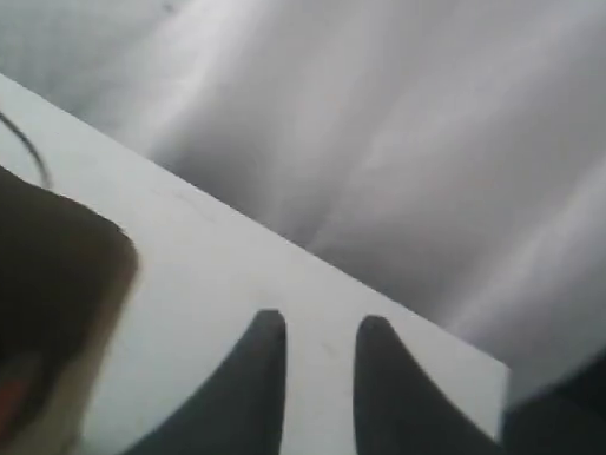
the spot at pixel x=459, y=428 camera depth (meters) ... 0.075
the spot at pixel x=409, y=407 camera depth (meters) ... 0.081
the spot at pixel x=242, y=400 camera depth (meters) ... 0.086
